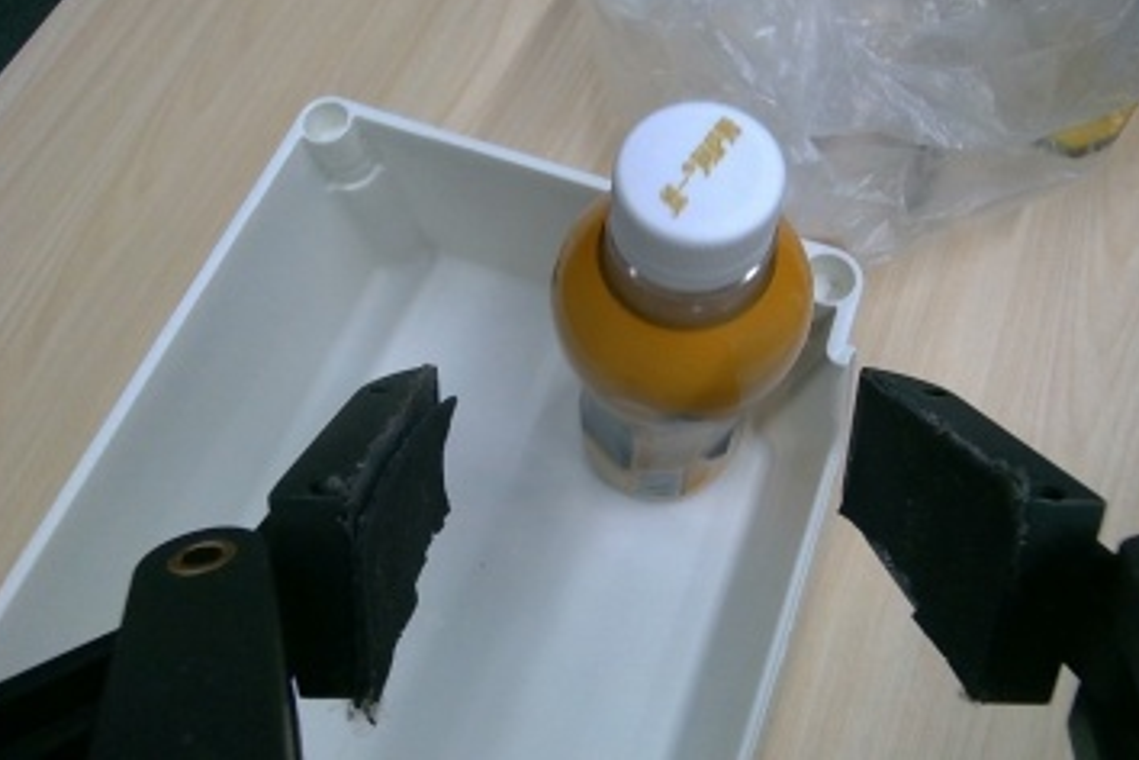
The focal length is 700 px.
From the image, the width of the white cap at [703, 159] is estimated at 3 cm.
